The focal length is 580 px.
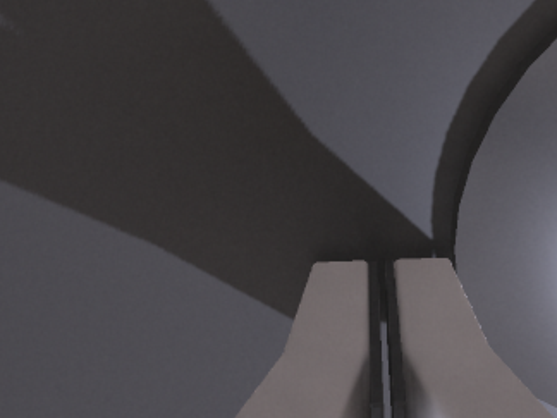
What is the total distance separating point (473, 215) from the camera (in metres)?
0.08

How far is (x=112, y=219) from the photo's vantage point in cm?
9.5

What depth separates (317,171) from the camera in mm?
88

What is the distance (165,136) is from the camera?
8.8 centimetres

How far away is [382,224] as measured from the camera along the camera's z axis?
0.09 m
